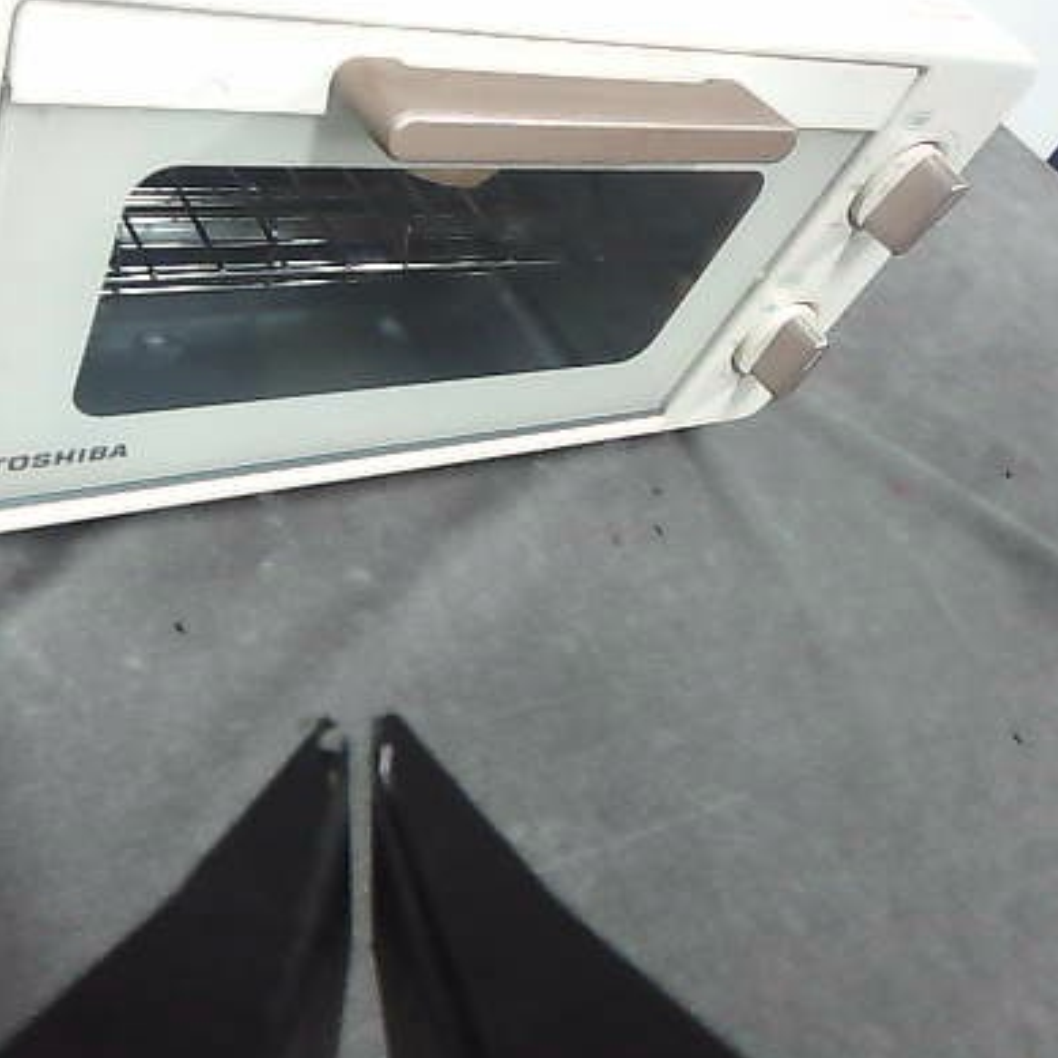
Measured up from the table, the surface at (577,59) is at 0.194 metres.
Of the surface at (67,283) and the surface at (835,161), the surface at (835,161) is higher.
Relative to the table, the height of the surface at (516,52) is 0.194 metres.
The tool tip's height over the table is 0.218 metres.
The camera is 0.320 metres above the table.
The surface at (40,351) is 0.096 metres above the table.
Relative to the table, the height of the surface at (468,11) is 0.202 metres.
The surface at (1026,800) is 0.000 metres above the table.
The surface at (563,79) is 0.190 metres above the table.
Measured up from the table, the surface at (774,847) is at 0.000 metres.
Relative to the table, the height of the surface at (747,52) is 0.198 metres.
